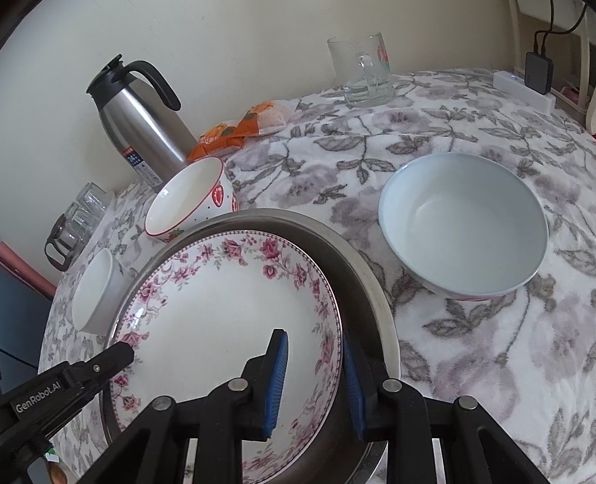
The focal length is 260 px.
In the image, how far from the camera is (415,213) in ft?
0.56

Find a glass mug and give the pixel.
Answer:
(362, 71)

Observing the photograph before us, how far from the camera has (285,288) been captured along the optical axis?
172mm

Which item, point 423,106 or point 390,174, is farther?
point 423,106

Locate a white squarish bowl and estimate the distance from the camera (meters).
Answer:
[93, 292], 0.282 meters

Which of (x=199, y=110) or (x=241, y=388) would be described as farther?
(x=199, y=110)

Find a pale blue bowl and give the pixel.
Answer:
[464,226]

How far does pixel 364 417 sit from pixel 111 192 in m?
0.79

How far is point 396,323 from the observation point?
0.16 m

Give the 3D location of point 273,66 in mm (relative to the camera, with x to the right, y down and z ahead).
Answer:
(-54, -361, 428)

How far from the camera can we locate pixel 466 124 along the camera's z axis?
24.7 cm

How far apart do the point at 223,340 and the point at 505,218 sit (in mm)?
227

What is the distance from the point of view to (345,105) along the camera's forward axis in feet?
1.20

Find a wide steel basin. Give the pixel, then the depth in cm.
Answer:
[364,276], 13.0 cm

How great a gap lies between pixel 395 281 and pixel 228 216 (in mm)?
137

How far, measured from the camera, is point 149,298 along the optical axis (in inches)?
7.60

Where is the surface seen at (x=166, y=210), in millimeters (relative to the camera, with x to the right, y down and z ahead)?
(-168, -44, 295)

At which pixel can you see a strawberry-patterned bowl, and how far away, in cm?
(186, 201), 31.5 cm

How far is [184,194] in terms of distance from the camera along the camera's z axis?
31.0cm

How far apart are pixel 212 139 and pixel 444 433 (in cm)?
44.8

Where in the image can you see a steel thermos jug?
(140, 118)

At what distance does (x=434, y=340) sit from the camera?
0.14m

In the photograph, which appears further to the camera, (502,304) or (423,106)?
(423,106)
